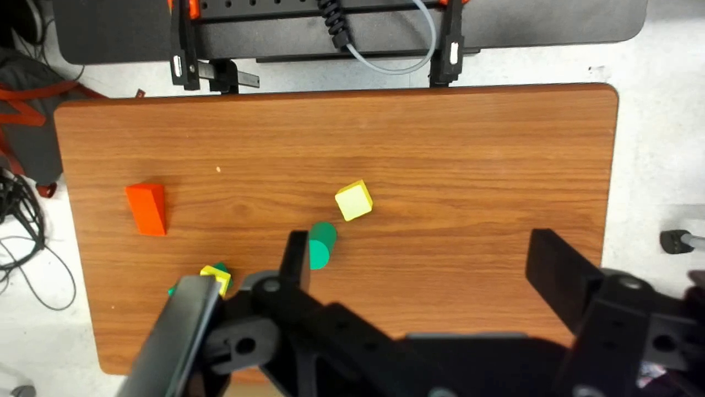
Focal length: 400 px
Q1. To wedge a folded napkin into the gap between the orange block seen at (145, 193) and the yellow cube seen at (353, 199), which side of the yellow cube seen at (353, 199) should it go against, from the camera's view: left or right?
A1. left

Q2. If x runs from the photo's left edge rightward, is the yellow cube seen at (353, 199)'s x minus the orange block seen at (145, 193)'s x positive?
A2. yes

